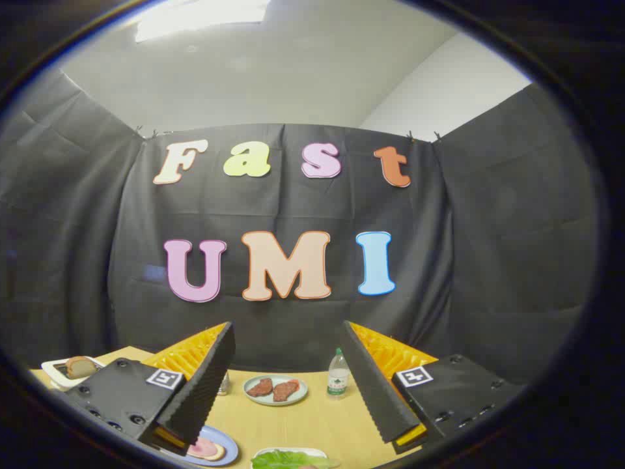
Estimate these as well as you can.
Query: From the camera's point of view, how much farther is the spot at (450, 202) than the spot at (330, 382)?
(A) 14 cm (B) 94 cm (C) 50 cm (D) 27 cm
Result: C
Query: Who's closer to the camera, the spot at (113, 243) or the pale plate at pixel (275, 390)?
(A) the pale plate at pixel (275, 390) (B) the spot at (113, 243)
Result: A
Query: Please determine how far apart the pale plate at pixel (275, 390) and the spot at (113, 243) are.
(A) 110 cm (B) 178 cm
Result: A
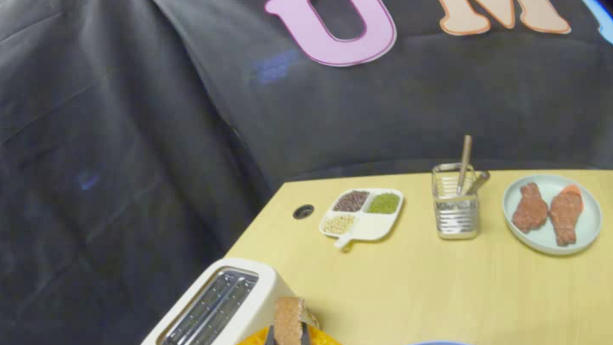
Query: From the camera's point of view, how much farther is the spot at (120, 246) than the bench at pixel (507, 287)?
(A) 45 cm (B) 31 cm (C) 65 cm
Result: B
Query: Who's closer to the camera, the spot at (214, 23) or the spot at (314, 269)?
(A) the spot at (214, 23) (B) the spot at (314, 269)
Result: B
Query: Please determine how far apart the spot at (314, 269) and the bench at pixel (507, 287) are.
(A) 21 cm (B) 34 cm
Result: B
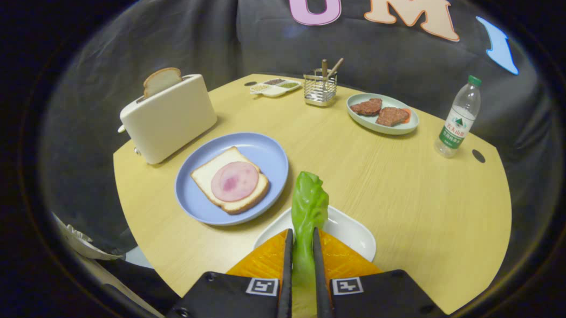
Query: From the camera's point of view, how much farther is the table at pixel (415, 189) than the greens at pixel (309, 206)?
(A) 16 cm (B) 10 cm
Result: B
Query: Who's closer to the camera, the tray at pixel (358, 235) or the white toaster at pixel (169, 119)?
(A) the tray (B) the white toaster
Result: A
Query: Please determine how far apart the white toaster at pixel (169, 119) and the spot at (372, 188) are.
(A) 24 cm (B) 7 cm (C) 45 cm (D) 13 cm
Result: C
